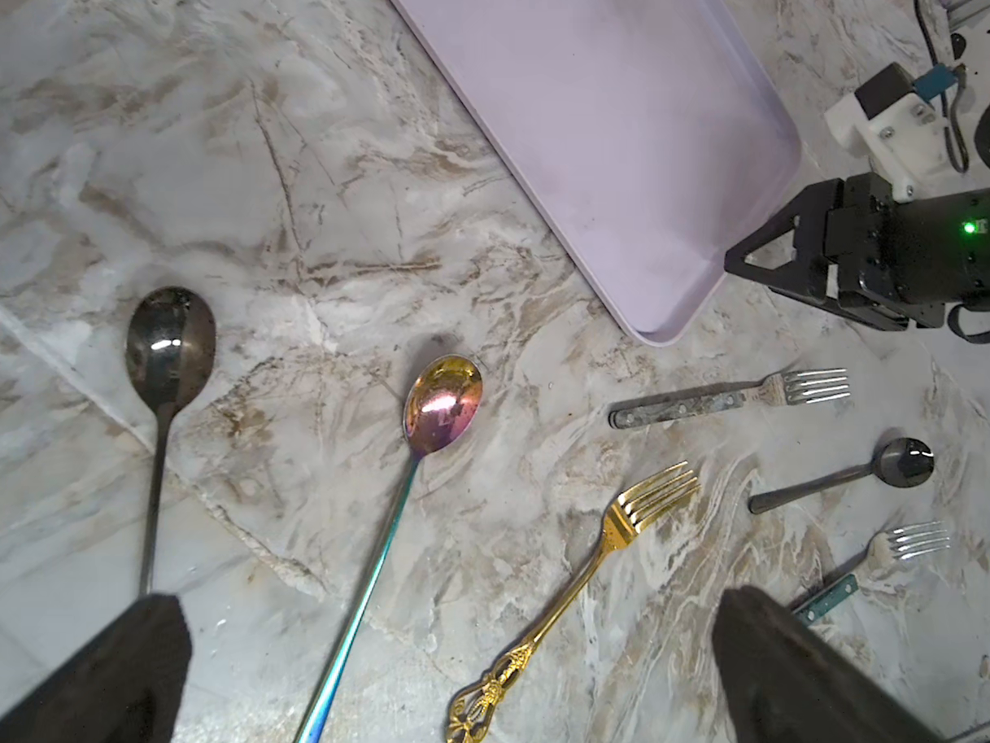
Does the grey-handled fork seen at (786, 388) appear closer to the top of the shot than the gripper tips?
Yes.

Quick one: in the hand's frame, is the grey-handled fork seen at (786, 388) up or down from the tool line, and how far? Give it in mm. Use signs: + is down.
160

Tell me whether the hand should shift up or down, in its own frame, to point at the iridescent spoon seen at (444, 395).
down

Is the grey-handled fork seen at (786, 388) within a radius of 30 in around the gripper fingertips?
Yes.

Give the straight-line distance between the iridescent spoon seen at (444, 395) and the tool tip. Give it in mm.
191

